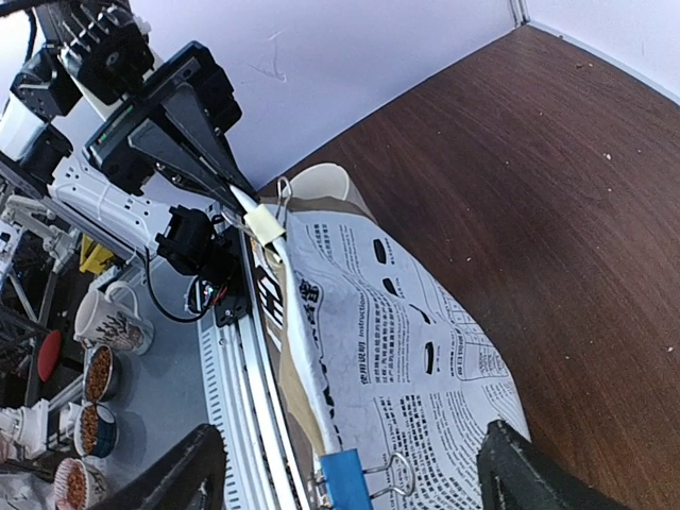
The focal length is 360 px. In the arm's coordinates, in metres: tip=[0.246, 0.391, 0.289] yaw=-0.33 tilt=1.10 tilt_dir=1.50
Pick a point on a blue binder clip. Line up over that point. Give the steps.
Blue binder clip: at (338, 488)
Going straight down, the gripper lands at: (420, 454)
Offset right in the picture: about -0.006 m
Offset up in the picture: about -0.013 m
Picture right, in the arm's axes = (cos(yaw), sin(yaw)) = (cos(-0.33), sin(-0.33)) = (0.946, -0.324)
Picture up, in the arm's axes = (-sin(yaw), cos(yaw)) = (0.324, 0.946)
Move = offset right * picture right + offset up * picture up = -0.006 * (0.946, -0.324) + (-0.013) * (0.324, 0.946) = (-0.010, -0.010) m
New position = tip + move = (0.246, 0.391) + (-0.010, -0.010) = (0.236, 0.381) m
Distance to move = sqrt((-0.010)^2 + (-0.010)^2) = 0.014 m
Lined up to begin with (within 0.02 m)? 0.014 < 0.02, so yes
